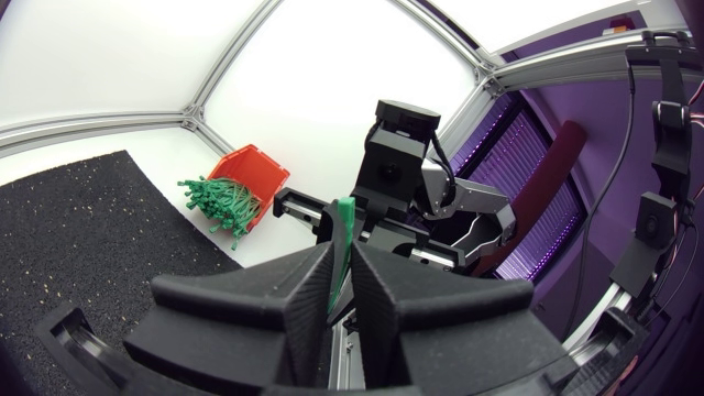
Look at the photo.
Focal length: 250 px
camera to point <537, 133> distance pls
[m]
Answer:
2.241 metres
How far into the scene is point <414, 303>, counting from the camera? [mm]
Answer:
37 millimetres
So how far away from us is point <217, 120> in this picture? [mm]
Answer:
765 millimetres
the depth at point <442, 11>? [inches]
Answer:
23.0 inches
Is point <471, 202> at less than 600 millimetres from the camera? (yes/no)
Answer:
Yes
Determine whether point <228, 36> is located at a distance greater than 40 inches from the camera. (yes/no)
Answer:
No
